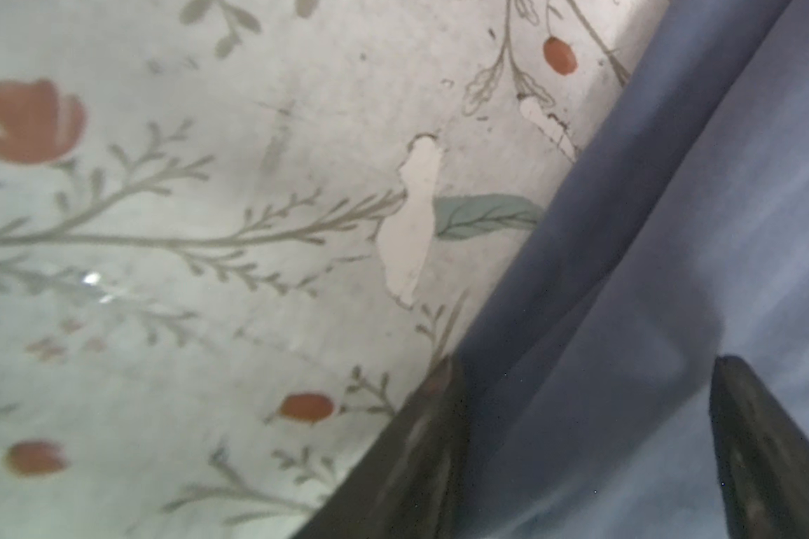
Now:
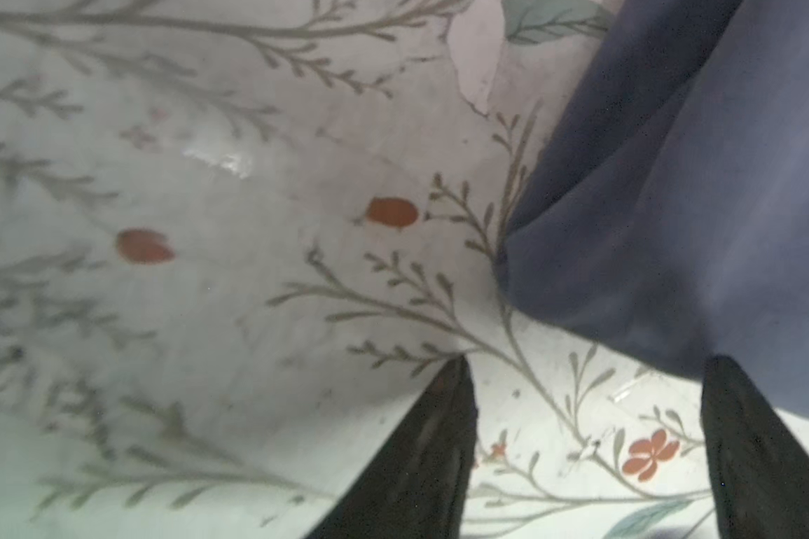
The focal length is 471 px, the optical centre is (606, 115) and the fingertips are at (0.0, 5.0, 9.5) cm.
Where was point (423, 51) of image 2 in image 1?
[351, 252]
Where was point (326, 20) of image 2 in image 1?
[257, 229]
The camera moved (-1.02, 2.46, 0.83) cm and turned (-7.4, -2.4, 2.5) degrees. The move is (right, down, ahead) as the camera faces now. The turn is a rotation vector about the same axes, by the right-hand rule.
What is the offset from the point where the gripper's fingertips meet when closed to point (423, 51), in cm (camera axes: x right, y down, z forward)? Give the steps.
In image 1: (351, 252)
Lens distortion: small, but non-square pixels can throw off triangulation
Depth ~ 8.2 cm
Right of the camera = (x - centre x) * depth / focal length = (423 - 606) * 8.2 / 471 = -3.2 cm
Down from the camera = (y - centre y) * depth / focal length = (51 - 115) * 8.2 / 471 = -1.1 cm
Offset = (right, down, depth) - fingertips = (-3.2, -1.1, 8.2) - (0.0, 5.0, 9.5) = (-3.2, -6.1, -1.3) cm
Would the fingertips close on that exact spot? no
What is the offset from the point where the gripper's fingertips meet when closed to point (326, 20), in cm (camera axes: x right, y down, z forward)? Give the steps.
In image 1: (257, 229)
Lens distortion: small
Corrected for the turn = (257, 229) rotated by (7.4, 2.4, -2.5) degrees = (298, 178)
Disparity in y = 178 - 20 = 158 px
Pixels from centre = 178 - 115 = 63 px
Depth = (focal length * move down - pixels from centre * move ahead) / disparity = (471 * 2.46 - 63 * 0.83) / 158 = (1158.66 - 52.29) / 158 = 1106.37 / 158 = 7.0 cm
Right of the camera = (x - centre x) * depth / focal length = (326 - 606) * 7.0 / 471 = -4.2 cm
Down from the camera = (y - centre y) * depth / focal length = (20 - 115) * 7.0 / 471 = -1.4 cm
Offset = (right, down, depth) - fingertips = (-4.2, -1.4, 7.0) - (0.0, 5.0, 9.5) = (-4.2, -6.4, -2.5) cm
Would the fingertips close on that exact spot? no
